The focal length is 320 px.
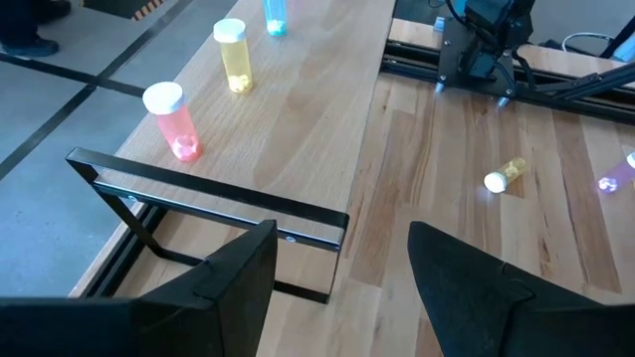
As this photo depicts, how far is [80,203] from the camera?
1320mm

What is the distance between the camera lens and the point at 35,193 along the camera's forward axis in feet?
4.39

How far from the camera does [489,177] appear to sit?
429mm

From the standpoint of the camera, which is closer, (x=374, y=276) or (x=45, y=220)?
(x=374, y=276)

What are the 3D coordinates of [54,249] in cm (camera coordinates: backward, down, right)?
(-121.3, 26.8, -99.9)

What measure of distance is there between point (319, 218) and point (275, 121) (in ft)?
0.41

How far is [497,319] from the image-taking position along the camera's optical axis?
63 millimetres

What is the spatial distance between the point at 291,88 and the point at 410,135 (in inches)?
9.40

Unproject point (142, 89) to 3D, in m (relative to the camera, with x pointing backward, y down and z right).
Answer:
(-1.749, -0.487, -0.950)

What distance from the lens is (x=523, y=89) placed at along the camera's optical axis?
0.53 metres

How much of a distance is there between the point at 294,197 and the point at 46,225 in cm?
147.2

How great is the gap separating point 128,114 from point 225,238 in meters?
1.54

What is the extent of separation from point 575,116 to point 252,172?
55.3 centimetres

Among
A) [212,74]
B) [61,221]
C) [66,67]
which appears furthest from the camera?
[66,67]

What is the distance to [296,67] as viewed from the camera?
0.34m

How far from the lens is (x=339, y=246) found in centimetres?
22.8

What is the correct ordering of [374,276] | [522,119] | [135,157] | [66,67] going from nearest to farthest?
1. [135,157]
2. [374,276]
3. [522,119]
4. [66,67]

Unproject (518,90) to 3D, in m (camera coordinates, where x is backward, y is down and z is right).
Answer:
(-0.531, -0.146, 0.334)

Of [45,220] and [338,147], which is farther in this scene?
[45,220]

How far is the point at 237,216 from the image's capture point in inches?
9.38

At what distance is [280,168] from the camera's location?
0.868 ft

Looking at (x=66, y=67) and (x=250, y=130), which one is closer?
(x=250, y=130)

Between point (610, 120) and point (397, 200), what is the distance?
1.329 feet
